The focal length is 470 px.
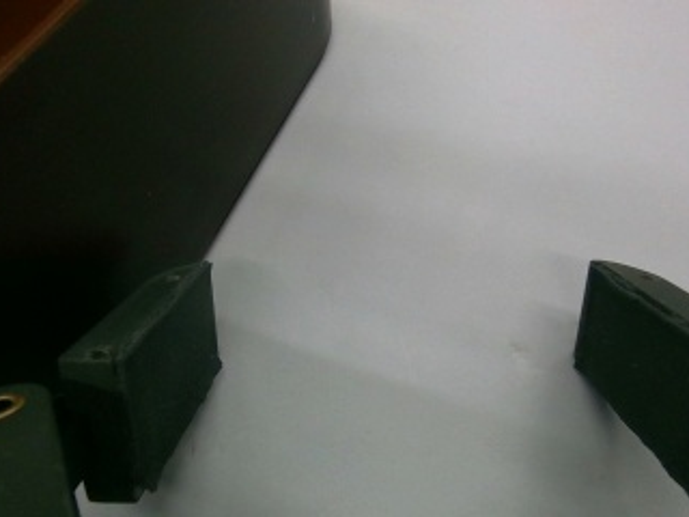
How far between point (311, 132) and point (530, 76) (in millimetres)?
92

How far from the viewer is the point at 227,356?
0.457 feet

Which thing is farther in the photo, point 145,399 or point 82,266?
point 82,266

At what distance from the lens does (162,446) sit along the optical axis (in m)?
0.08

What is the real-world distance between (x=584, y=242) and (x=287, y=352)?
0.10 m

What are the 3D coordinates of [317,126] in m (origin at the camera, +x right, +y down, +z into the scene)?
(-0.010, -0.051, 0.182)

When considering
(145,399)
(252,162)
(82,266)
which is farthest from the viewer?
(252,162)

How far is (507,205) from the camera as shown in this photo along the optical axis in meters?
0.16

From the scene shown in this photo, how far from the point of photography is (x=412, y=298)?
0.471 ft

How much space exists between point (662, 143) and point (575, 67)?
0.05 metres

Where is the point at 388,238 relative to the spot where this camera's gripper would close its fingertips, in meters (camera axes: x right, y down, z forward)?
(0.002, -0.013, 0.043)

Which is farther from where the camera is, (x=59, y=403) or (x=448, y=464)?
(x=448, y=464)

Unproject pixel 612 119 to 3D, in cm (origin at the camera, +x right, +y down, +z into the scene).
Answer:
(10.1, -5.2, 17.2)

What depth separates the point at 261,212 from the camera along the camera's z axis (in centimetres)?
16.4

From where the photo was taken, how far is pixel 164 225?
13.1 cm

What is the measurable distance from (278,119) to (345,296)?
77 mm

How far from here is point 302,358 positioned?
0.14 m

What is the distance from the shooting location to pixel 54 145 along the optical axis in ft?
0.31

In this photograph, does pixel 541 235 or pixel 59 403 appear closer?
pixel 59 403

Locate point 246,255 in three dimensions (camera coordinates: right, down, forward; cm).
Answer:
(-3.2, -0.1, 15.6)

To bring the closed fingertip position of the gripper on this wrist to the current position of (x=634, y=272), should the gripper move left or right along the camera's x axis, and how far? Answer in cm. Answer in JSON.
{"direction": "right", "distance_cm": 4.4}

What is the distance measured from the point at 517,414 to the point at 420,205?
0.07 metres

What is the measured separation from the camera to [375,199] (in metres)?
0.16

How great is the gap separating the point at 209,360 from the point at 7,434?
0.165ft

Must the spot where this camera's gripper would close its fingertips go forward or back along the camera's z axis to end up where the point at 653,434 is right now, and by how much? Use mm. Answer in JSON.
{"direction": "back", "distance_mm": 34}

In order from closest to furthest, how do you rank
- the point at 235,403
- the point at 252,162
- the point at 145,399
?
the point at 145,399 < the point at 235,403 < the point at 252,162

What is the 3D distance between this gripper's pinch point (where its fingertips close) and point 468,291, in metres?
0.04
